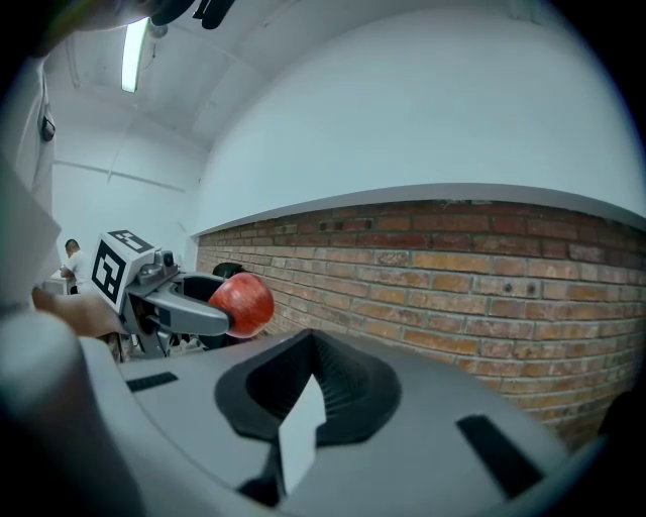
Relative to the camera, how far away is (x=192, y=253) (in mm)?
1881

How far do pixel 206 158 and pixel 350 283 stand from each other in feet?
9.651

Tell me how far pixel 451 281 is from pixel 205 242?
2252 mm

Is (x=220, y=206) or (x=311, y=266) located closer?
(x=311, y=266)

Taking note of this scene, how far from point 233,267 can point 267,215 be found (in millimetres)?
410

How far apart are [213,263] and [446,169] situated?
1.803m

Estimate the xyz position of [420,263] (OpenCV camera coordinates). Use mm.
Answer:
(288, 16, 401)

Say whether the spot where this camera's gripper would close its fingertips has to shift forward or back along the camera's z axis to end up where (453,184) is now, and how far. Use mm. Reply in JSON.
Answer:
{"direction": "forward", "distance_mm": 150}

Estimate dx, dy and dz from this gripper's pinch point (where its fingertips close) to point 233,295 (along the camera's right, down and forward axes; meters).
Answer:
(-0.084, -0.014, 0.037)

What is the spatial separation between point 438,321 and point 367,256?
293 mm

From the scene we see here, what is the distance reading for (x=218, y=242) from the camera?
1323 mm

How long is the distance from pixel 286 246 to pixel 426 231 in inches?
23.15

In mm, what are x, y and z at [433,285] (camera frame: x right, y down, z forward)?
(317, 78, 374)

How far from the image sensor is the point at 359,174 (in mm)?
386

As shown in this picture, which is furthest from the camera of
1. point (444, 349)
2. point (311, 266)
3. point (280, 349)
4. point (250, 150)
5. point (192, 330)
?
point (250, 150)

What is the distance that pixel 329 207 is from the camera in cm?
53.8

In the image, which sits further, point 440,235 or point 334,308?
point 334,308

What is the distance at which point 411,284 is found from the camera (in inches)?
16.17

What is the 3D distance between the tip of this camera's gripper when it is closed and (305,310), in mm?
556

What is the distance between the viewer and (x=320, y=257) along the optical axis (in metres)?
0.610

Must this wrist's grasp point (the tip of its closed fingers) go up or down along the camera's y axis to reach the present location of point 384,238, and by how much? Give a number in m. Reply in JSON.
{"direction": "up", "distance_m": 0.114}

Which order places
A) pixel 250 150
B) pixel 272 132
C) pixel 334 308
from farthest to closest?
pixel 250 150 → pixel 272 132 → pixel 334 308

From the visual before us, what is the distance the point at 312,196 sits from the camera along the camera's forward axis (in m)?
0.478

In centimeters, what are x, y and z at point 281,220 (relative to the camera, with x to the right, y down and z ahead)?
(-21.3, -19.4, 77.3)

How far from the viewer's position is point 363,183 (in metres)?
0.378

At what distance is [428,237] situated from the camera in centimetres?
39.2

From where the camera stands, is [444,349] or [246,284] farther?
[444,349]
